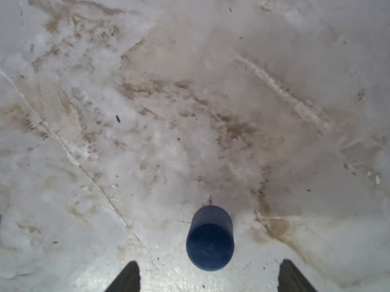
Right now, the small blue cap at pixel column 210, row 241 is 1.9 cm from the gripper tips.
